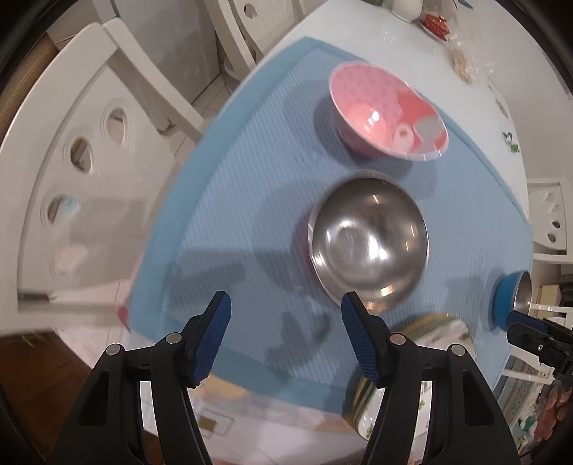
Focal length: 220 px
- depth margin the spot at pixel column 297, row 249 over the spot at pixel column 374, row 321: 13.7 centimeters
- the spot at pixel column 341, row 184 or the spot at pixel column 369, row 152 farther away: the spot at pixel column 369, row 152
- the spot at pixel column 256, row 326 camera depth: 20.9 centimeters
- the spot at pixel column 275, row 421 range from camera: 19.9 centimeters
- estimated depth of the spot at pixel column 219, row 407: 19.7 centimeters
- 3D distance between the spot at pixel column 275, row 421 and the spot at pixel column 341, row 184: 27.7 centimeters
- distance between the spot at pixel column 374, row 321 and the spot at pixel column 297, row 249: 14.2 centimeters
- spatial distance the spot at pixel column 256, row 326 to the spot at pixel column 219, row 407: 12.5 centimeters
